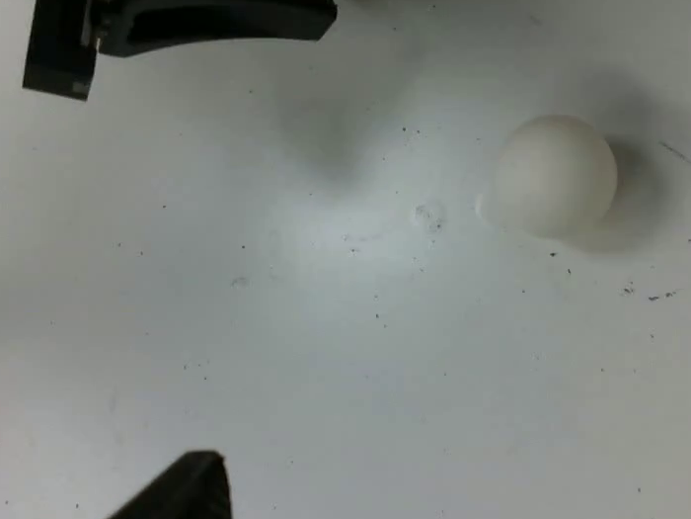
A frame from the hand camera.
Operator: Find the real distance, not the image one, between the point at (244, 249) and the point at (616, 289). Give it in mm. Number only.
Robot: 159
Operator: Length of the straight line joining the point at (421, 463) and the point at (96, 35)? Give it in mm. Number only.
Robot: 187
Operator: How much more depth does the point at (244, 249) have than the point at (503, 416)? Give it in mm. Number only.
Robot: 64
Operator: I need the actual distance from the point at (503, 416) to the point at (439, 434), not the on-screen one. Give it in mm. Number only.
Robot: 26
